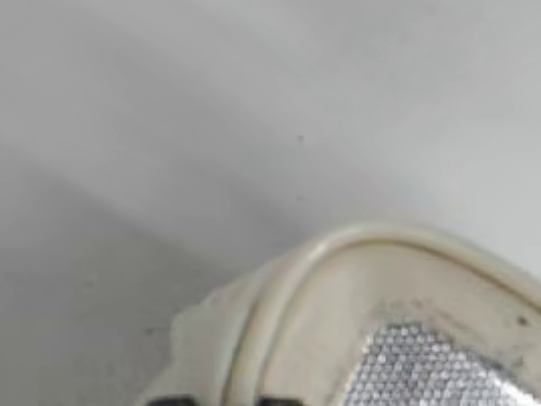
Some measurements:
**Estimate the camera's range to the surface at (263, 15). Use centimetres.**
32.2 centimetres

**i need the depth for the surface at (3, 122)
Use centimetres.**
27.2 centimetres

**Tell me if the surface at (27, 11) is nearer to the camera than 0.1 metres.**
no

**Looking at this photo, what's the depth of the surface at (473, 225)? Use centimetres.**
32.3 centimetres

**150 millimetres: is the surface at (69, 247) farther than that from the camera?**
yes

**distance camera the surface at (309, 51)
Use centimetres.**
32.4 centimetres

